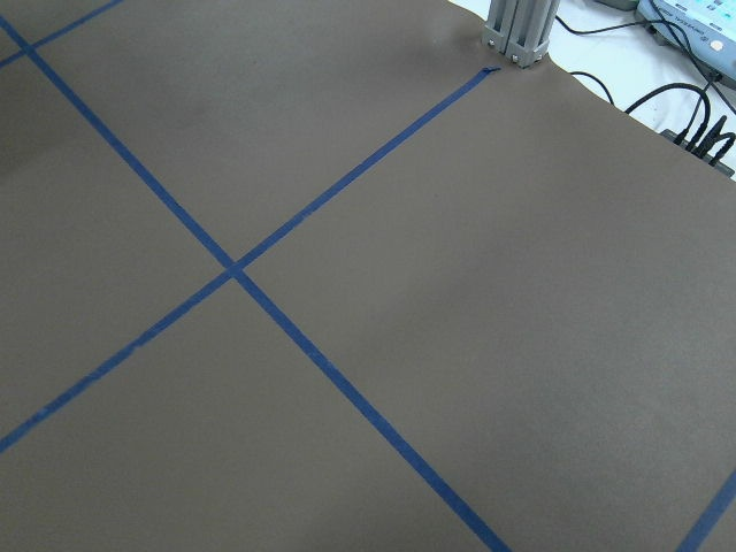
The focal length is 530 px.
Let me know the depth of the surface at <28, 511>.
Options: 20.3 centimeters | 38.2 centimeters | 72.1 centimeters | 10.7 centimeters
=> 38.2 centimeters
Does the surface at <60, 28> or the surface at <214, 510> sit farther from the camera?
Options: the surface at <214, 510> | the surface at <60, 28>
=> the surface at <60, 28>
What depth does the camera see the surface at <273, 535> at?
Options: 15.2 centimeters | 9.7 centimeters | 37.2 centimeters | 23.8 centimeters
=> 37.2 centimeters
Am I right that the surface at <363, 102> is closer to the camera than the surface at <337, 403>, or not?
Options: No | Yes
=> No
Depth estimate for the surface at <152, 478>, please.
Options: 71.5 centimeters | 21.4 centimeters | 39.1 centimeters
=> 39.1 centimeters
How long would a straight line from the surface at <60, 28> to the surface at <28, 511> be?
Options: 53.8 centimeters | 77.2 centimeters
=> 53.8 centimeters
